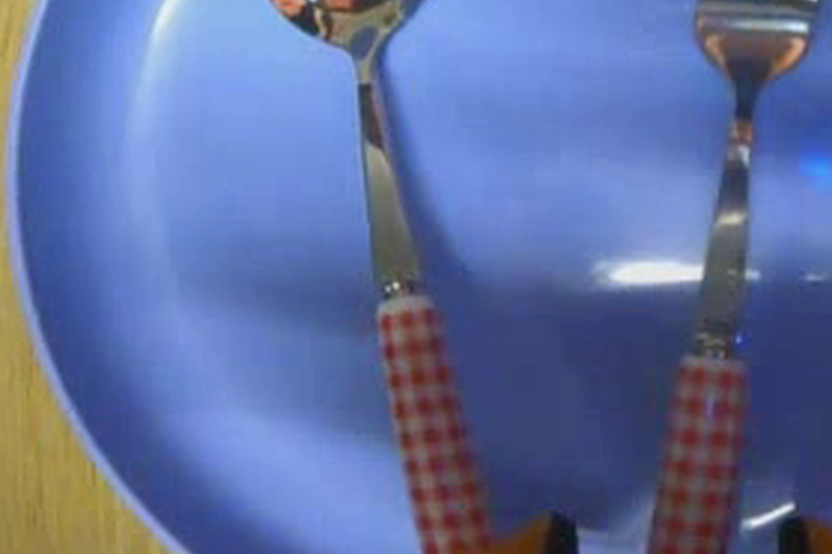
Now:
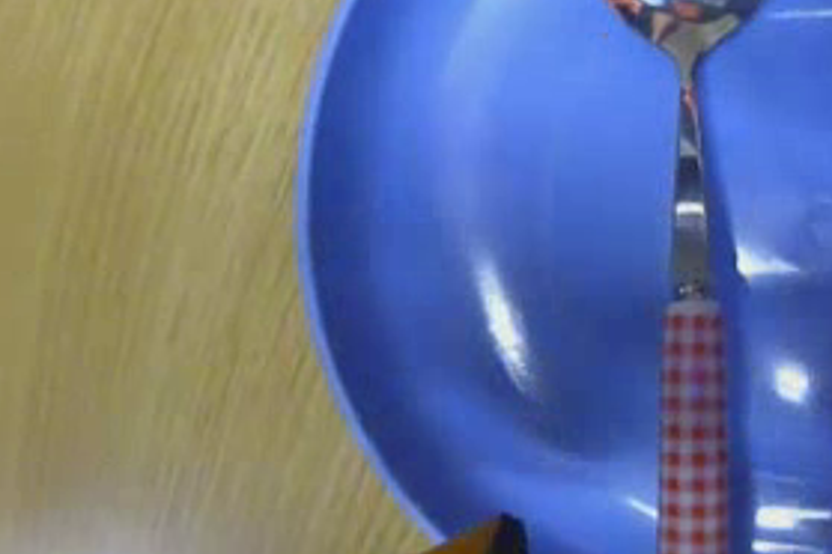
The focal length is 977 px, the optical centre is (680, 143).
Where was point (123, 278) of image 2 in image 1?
out of view
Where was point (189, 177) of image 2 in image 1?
out of view
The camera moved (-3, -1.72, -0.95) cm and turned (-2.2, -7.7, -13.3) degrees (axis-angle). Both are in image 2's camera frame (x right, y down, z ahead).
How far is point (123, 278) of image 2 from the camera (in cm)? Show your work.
Match in image 1: out of view, so can't triangulate
Depth by eye ~ 22.6 cm
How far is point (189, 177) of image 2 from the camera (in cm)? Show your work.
Match in image 1: out of view, so can't triangulate
Depth by eye ~ 22.0 cm
